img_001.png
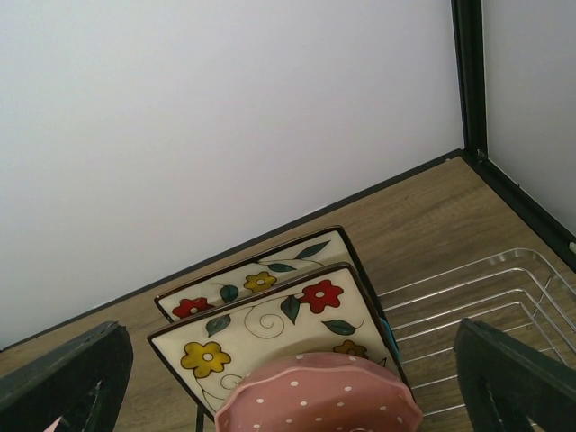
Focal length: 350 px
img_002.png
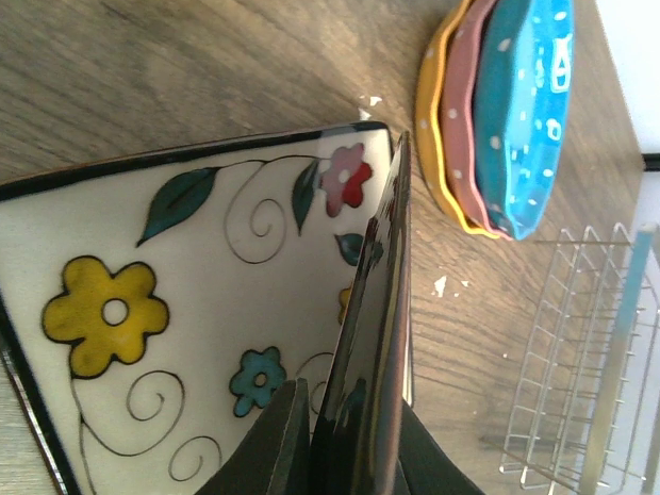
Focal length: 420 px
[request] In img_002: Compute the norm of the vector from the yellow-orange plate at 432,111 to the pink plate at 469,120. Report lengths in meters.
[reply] 0.028 m
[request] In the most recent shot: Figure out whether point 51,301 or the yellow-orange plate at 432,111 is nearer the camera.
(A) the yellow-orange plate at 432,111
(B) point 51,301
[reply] (B) point 51,301
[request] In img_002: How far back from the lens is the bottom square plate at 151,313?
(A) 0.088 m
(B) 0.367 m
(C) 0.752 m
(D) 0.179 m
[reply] (D) 0.179 m
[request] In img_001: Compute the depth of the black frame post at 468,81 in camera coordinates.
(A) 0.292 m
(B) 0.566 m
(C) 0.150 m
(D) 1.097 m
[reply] (B) 0.566 m
